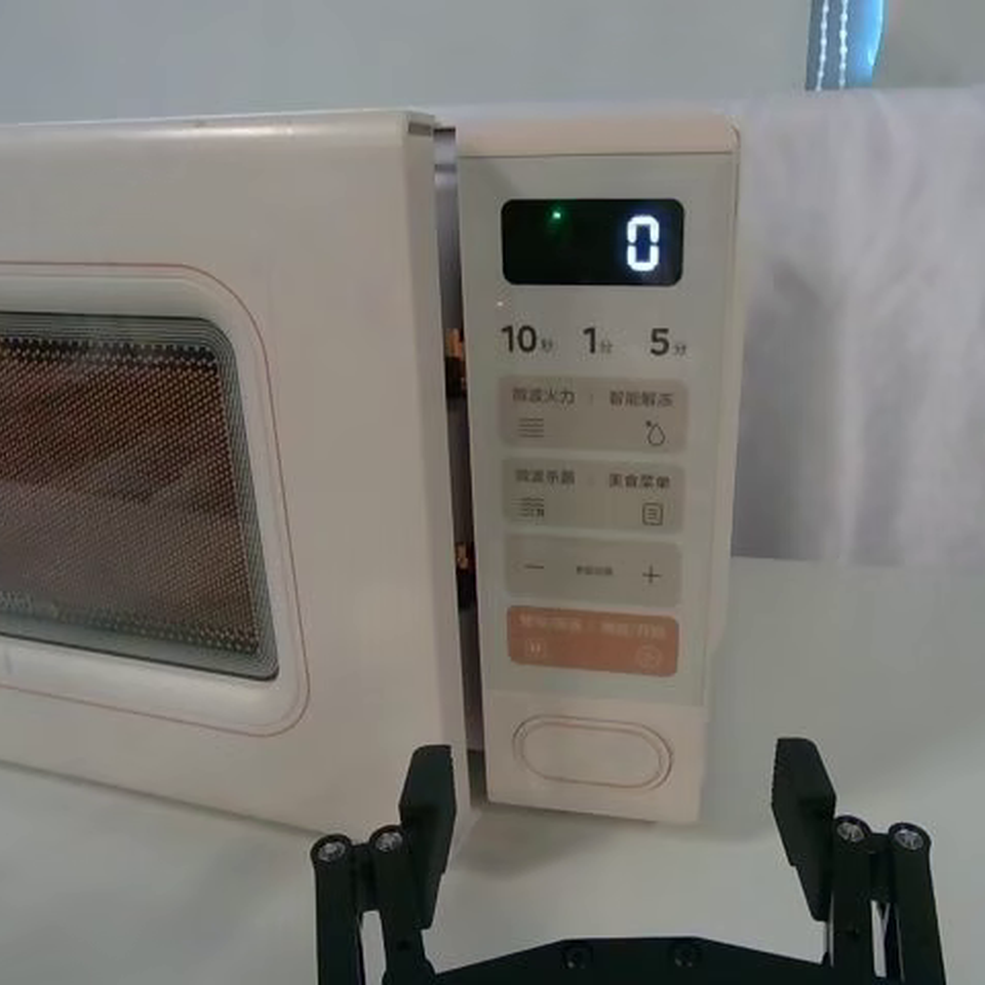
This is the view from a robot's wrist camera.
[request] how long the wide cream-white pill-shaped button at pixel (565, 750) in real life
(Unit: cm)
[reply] around 5.7 cm
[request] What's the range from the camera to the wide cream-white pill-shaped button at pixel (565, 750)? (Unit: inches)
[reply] around 11.5 in
